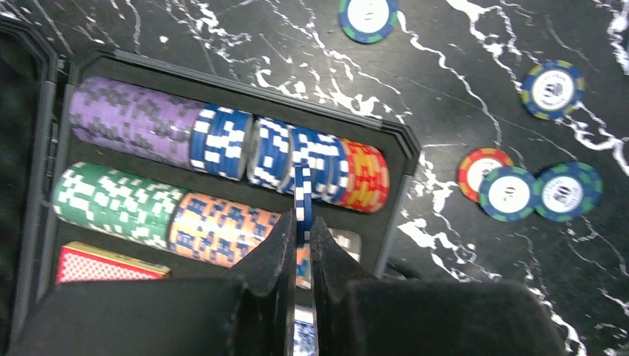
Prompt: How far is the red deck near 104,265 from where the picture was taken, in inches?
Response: about 7.5 in

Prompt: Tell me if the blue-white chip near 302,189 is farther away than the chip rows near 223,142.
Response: no

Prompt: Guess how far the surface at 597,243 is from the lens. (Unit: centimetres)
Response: about 23.6 cm

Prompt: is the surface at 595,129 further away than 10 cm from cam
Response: yes

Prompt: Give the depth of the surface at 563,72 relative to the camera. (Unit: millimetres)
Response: about 216 mm

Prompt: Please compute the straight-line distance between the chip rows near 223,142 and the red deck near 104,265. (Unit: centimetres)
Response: about 10.9 cm

